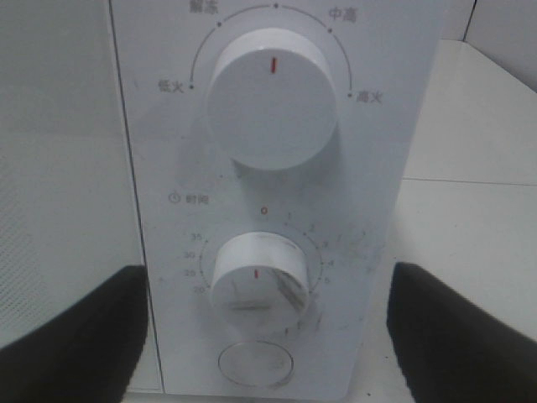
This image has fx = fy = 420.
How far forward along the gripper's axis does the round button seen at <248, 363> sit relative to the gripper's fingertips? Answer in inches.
2.2

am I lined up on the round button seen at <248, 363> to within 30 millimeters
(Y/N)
N

